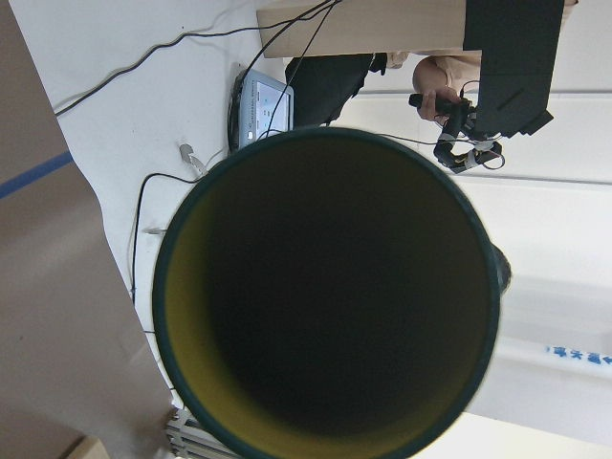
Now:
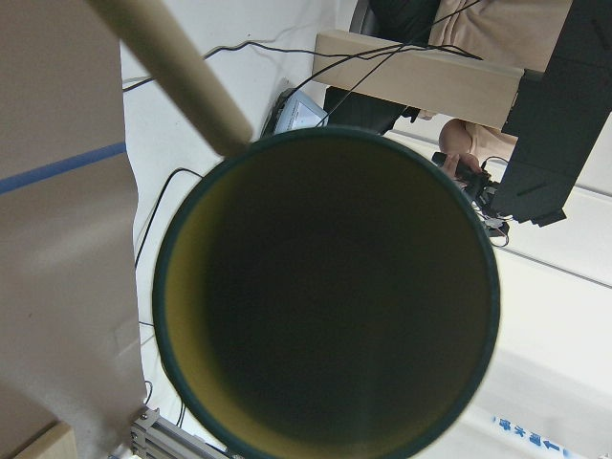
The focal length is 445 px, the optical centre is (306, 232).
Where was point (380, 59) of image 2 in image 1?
[322, 15]
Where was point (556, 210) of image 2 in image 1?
[540, 113]
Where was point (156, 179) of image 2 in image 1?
[129, 189]
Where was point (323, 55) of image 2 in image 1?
[266, 28]
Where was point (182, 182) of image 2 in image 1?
[156, 187]
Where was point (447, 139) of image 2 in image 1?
[420, 79]
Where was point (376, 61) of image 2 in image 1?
[319, 18]
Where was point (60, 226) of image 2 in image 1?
[26, 246]
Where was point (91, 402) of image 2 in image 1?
[115, 412]
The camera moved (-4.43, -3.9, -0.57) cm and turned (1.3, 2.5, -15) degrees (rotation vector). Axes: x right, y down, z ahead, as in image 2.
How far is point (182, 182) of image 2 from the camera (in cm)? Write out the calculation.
Match in image 1: (156, 187)
Lens distortion: small
Corrected for the turn = (156, 187) rotated by (-1.3, -2.5, 15) degrees = (151, 156)
Parallax in x = 151 - 182 = -31 px
Pixels from centre = 151 - 306 = -155 px
Depth = (focal length * move right - pixels from centre * move ahead) / parallax = (445 * (-4.43) - (-155) * (-0.57)) / (-31) = (-1971.35 - 88.35) / (-31) = -2059.7 / (-31) = 66.4 cm
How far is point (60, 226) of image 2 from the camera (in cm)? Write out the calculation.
Match in image 1: (26, 246)
Lens distortion: small
Corrected for the turn = (26, 246) rotated by (-1.3, -2.5, 15) degrees = (3, 179)
Parallax in x = 3 - 60 = -57 px
Pixels from centre = 3 - 306 = -303 px
Depth = (focal length * move right - pixels from centre * move ahead) / parallax = (445 * (-4.43) - (-303) * (-0.57)) / (-57) = (-1971.35 - 172.71) / (-57) = -2144.06 / (-57) = 37.6 cm
